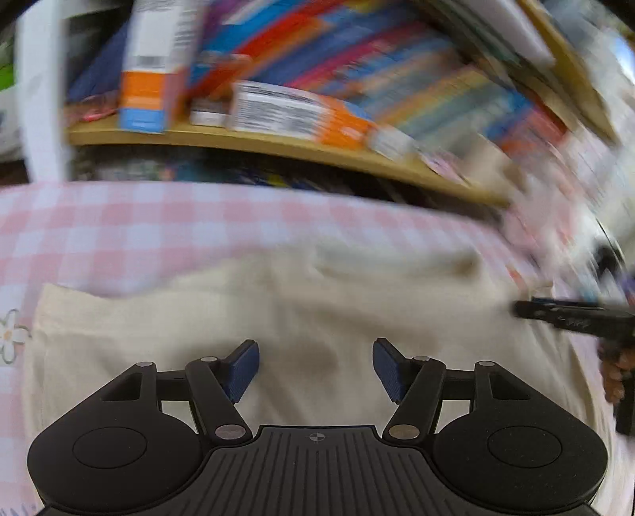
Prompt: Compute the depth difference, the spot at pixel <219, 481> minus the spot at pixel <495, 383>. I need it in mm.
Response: roughly -36 millimeters

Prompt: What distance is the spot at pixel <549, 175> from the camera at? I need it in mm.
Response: roughly 379 millimeters

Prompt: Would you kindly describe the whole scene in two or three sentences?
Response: A robot gripper reaches over a table covered with a checked cloth, where a piece of light fabric is spread out. Behind it is a shelf filled with colourful items and some boxes, and part of another dark device is visible at the right edge. The picture is somewhat blurry, especially towards the right.

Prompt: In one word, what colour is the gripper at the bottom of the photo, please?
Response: Black

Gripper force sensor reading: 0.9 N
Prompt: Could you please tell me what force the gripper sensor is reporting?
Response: The gripper force sensor is reporting 0.9 N.

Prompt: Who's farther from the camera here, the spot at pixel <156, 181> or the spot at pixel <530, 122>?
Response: the spot at pixel <530, 122>

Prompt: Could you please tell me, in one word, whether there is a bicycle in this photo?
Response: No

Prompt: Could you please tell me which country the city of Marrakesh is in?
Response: Marrakesh is in Morocco.

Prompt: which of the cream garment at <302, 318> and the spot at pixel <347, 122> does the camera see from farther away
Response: the spot at pixel <347, 122>

